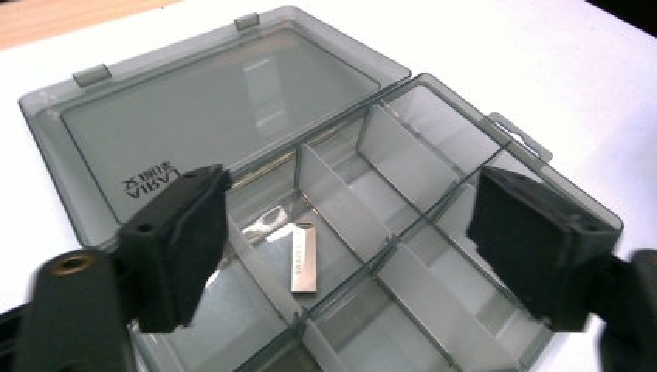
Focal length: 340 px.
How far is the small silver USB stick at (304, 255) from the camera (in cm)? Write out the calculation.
Real size ~ 3.6 cm
Edges: (304, 223), (304, 292)
Size in the image = 292 - 223 = 69 px
Distance from the camera = focal length * real size / size in the image = 340 * 3.6 / 69 = 17.7 cm
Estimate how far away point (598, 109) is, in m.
0.272
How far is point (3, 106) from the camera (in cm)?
20.1
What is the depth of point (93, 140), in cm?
19.1
